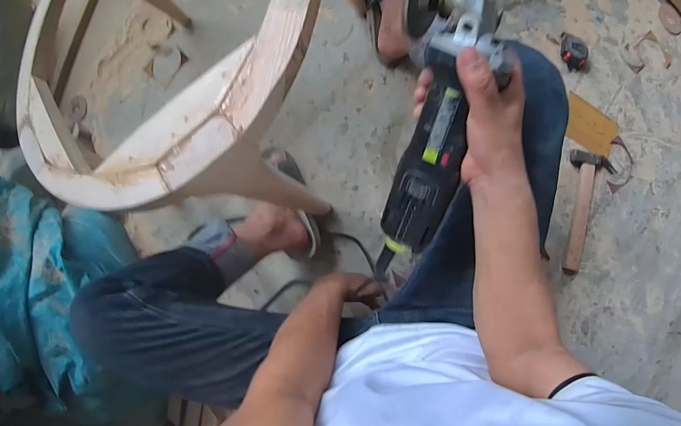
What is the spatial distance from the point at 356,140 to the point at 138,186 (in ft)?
1.688

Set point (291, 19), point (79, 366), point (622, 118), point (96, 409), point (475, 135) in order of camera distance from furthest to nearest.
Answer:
1. point (622, 118)
2. point (96, 409)
3. point (79, 366)
4. point (291, 19)
5. point (475, 135)

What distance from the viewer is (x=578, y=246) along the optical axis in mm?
690

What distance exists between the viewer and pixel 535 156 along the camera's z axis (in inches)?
14.14

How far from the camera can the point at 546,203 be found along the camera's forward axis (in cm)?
38.8

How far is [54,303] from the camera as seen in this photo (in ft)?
1.813

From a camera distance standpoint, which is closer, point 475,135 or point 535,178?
point 475,135

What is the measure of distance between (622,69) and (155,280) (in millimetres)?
1054

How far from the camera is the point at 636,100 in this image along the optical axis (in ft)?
2.220

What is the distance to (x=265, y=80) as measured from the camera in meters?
0.340

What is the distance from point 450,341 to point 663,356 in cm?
77.3

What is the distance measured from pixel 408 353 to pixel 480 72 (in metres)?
0.312

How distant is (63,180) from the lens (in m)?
0.384

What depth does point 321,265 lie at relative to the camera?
79.5 cm

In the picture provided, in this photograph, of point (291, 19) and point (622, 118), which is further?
point (622, 118)

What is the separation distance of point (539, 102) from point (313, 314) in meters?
0.357

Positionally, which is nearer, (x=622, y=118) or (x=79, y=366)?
(x=79, y=366)

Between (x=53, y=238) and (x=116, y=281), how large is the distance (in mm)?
338

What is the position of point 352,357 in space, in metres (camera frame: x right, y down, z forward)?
(0.013, 0.175, 0.429)

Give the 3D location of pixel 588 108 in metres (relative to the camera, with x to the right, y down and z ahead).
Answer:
(0.576, -0.228, 0.712)

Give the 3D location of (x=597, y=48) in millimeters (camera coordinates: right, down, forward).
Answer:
(630, -383, 695)

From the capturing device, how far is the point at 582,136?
0.713 metres

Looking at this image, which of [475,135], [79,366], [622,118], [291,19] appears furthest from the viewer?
[622,118]
